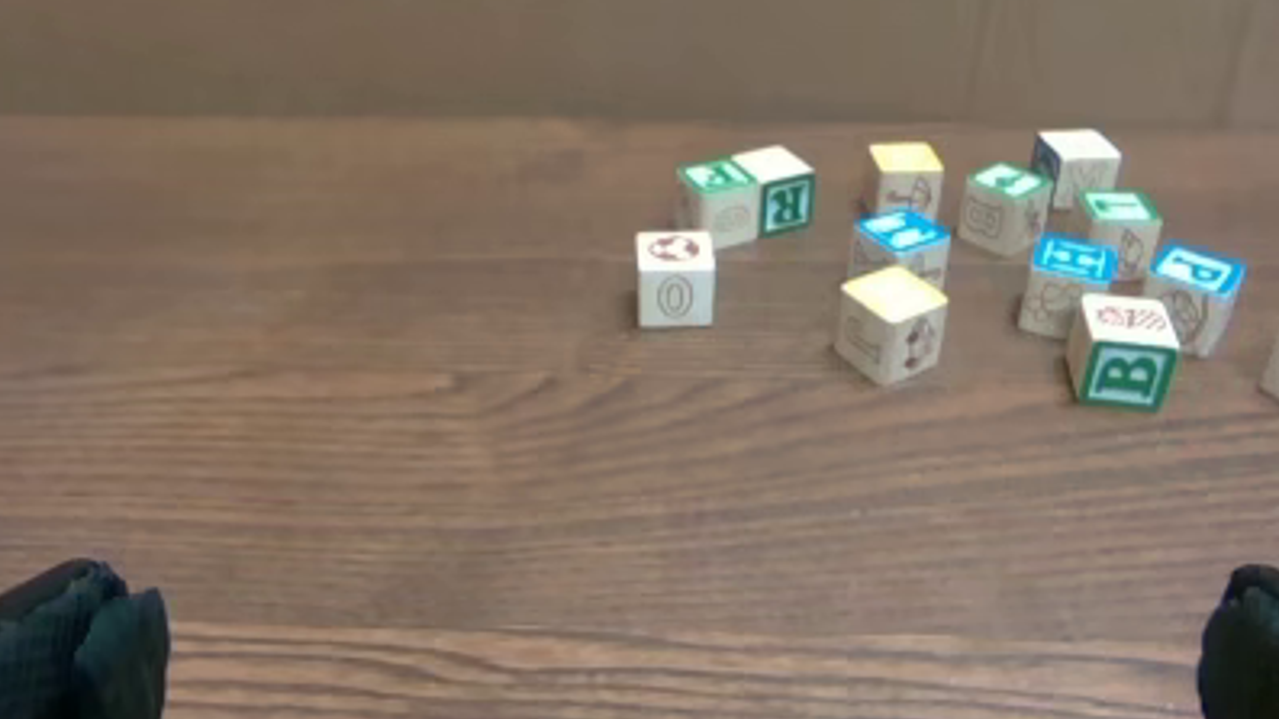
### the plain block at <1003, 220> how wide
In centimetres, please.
roughly 3.7 centimeters

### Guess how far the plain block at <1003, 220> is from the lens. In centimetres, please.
roughly 47.6 centimeters

